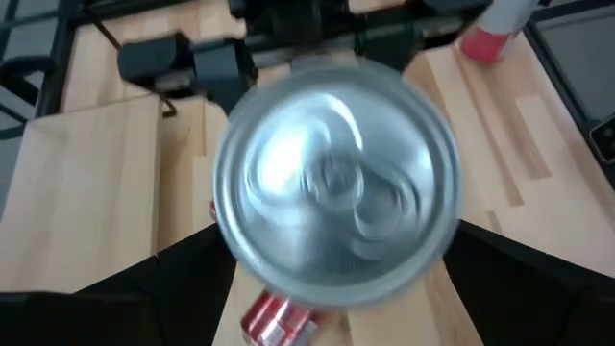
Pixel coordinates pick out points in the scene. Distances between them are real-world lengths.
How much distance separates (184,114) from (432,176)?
459mm

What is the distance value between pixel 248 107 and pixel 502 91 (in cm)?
44.7

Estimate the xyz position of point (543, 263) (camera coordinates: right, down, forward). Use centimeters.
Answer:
(5.3, 2.0, 7.0)

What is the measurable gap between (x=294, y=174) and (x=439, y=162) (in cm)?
3.7

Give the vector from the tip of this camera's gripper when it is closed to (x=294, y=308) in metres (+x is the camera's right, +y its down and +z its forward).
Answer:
(-0.024, 0.102, 0.172)

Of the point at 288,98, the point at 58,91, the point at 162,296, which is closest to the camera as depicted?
the point at 162,296

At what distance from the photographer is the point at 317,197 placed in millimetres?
78

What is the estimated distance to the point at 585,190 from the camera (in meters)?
0.35

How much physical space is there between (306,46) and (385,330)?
0.28 meters

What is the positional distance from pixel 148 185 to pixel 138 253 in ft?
0.27

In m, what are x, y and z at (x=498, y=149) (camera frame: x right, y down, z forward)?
(0.235, -0.033, 0.386)

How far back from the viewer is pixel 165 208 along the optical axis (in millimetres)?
408

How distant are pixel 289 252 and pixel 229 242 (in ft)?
0.05

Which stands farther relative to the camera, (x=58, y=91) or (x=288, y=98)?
(x=58, y=91)

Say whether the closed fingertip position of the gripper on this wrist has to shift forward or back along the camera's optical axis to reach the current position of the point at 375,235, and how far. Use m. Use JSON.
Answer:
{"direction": "back", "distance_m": 0.032}

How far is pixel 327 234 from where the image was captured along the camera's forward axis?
0.257 ft

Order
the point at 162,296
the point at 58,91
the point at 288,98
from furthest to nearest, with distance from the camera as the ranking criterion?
the point at 58,91 > the point at 288,98 > the point at 162,296

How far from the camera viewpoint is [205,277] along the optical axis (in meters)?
0.08

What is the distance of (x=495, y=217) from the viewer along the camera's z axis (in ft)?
1.15

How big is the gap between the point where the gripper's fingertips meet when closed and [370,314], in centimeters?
25.6

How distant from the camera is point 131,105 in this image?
0.43 metres

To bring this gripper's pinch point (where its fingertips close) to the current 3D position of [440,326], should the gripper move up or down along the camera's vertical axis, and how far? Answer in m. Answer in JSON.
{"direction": "down", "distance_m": 0.134}

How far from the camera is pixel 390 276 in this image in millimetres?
76

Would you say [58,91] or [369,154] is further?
[58,91]

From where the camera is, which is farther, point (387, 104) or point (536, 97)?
point (536, 97)

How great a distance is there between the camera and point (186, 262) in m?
0.07

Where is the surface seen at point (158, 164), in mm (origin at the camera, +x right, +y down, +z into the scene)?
(-194, -14, 395)
